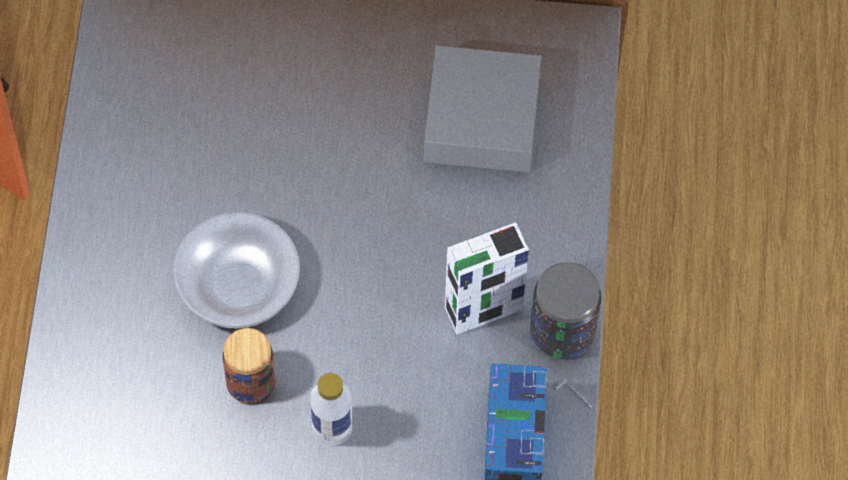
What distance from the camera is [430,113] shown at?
344.3 cm

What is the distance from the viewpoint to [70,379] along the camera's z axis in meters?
3.34

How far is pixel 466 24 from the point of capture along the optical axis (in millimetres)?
3565

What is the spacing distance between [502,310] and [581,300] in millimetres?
135

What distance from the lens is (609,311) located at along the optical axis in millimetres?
4298

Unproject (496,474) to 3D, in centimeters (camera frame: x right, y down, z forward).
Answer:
(8.5, 27.7, 322.5)

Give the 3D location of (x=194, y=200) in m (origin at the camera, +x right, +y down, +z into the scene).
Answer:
(-0.289, -0.050, 3.447)

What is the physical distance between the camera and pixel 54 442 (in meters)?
3.30

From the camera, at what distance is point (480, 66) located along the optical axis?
347.4 centimetres

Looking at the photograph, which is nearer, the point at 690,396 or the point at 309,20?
the point at 309,20

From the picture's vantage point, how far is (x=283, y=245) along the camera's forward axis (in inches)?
133.27

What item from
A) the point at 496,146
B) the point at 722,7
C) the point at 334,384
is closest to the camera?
the point at 334,384

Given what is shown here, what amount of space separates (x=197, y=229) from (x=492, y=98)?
1.343 feet

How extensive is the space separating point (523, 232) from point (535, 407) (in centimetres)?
27.8

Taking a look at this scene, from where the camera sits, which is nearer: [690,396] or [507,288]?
[507,288]

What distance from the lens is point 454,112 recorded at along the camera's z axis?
3444 mm

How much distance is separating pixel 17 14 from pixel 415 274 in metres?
1.36

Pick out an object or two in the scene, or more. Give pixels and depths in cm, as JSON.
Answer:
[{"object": "box", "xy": [486, 278], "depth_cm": 325.5}]
